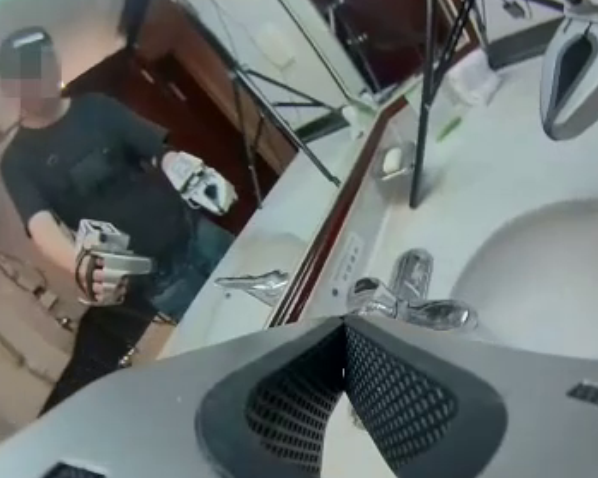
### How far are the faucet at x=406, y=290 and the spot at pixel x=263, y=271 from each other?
I get 41.1 centimeters.

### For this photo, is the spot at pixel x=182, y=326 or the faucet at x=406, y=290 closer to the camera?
The nearer one is the faucet at x=406, y=290.

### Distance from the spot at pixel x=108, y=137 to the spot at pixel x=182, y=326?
approx 63.2 centimeters

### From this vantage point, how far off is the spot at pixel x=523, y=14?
Looks like 23.9 centimeters.

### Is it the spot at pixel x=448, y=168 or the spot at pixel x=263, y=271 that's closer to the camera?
The spot at pixel x=448, y=168 is nearer.

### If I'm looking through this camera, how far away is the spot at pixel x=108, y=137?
Maybe 71.5 centimeters.

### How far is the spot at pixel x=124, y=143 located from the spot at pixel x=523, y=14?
They're about 110.8 centimeters apart.

